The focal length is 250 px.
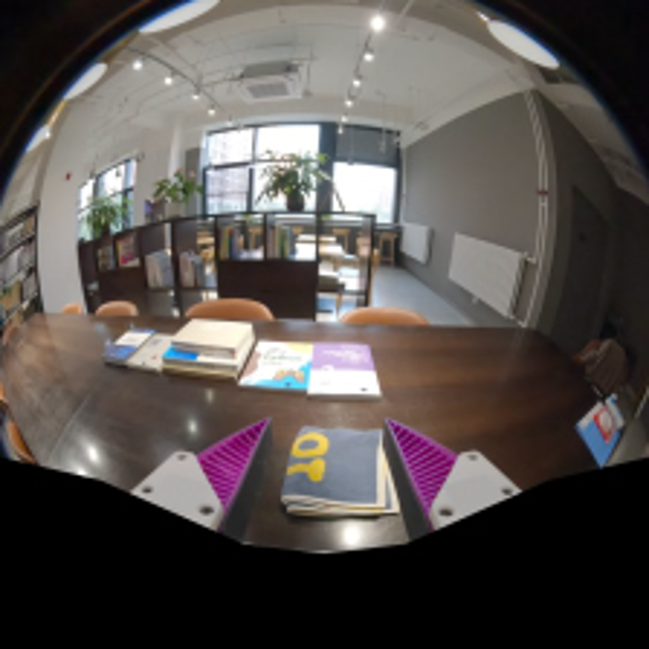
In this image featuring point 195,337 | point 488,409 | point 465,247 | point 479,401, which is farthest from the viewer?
point 465,247

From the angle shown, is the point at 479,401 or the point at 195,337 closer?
the point at 479,401

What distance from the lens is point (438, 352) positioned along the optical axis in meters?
0.845

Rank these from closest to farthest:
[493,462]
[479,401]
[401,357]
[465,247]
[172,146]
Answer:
1. [493,462]
2. [479,401]
3. [401,357]
4. [465,247]
5. [172,146]

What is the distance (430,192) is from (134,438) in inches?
197.50

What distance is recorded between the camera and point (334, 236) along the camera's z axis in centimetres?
536.5

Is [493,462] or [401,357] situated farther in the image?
[401,357]

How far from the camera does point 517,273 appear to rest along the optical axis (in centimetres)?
193.2

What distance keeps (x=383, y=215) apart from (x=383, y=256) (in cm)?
100.5

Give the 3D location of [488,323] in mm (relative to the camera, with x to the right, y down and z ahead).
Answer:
(1991, -8, 2635)

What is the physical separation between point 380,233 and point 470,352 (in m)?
5.354

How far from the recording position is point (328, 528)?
310 mm

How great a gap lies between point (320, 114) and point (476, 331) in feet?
18.049

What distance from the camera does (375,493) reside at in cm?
35.1

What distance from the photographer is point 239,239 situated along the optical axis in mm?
1712

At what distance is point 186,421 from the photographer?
49.8 centimetres

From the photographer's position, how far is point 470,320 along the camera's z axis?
119.80 inches

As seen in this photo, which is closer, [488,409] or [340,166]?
[488,409]

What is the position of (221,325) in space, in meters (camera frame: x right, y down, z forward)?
(-0.328, 0.007, 0.762)

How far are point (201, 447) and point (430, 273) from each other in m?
4.609

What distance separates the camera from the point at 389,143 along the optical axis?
4.813 metres

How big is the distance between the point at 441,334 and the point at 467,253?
8.366 feet

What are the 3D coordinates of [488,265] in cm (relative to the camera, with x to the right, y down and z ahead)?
(188.5, -67.7, 243.3)
